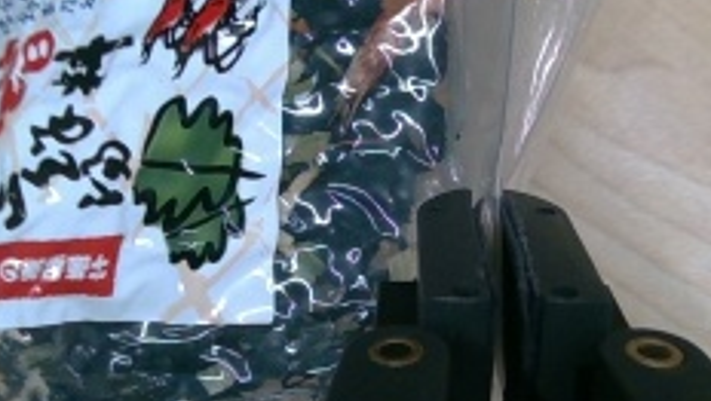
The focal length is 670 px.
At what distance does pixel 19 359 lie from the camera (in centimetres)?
16.3

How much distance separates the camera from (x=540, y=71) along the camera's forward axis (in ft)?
0.56

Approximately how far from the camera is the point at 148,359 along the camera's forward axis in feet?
0.47

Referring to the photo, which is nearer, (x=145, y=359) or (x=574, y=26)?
(x=145, y=359)

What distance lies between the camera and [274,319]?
5.09 inches

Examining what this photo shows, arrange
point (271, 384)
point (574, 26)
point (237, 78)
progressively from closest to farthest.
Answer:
point (271, 384) → point (237, 78) → point (574, 26)

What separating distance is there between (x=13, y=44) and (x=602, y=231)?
6.06 inches

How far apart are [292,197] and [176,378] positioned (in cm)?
4.4

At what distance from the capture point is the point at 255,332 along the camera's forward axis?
13.0cm

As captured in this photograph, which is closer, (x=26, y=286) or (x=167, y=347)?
(x=167, y=347)

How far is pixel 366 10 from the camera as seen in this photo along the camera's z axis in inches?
5.82

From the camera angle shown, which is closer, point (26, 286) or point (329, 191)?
point (329, 191)

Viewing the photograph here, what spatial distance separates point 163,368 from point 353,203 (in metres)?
0.05

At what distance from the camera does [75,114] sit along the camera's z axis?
0.543 ft

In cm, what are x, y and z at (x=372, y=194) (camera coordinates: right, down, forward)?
(0.4, -0.1, 12.9)

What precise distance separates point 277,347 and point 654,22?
0.13 m

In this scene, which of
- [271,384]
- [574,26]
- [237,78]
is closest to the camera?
[271,384]

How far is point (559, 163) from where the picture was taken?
16.5cm

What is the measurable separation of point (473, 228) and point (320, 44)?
0.232 feet

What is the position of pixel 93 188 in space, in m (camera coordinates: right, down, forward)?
(-0.060, -0.003, 0.161)

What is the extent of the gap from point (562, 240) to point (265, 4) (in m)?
0.10

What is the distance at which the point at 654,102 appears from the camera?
0.538ft

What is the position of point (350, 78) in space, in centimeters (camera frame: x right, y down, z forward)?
(-0.1, -2.7, 14.7)
